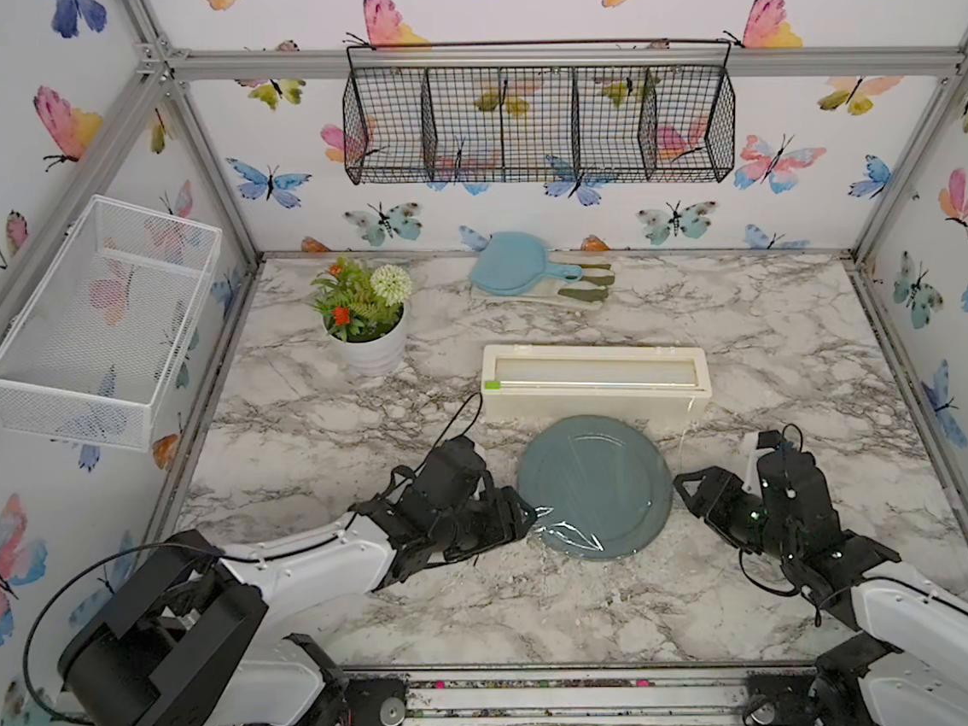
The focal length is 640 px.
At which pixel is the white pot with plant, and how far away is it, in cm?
(363, 313), 94.9 cm
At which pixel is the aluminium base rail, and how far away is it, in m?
(513, 711), 0.767 m
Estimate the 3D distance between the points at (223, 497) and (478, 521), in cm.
41.8
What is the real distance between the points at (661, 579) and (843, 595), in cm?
28.4
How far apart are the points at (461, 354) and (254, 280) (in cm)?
45.6
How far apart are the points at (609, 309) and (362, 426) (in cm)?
47.0
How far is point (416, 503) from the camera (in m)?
0.696
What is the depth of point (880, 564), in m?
0.615
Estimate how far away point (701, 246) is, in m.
1.270
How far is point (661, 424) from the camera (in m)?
1.004
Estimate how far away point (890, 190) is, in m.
1.144
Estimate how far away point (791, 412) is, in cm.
101.8
